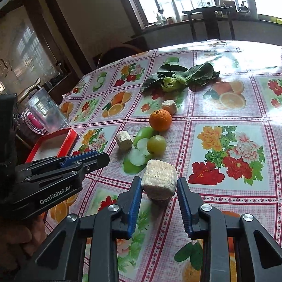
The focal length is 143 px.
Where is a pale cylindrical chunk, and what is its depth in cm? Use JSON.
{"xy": [160, 178], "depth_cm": 11.5}
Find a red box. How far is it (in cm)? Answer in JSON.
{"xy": [62, 135], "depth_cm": 30.8}
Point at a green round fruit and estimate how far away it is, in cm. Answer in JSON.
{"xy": [157, 144], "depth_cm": 18.1}
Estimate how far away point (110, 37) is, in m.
1.264
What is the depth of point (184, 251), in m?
0.109
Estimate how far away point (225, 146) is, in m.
0.170
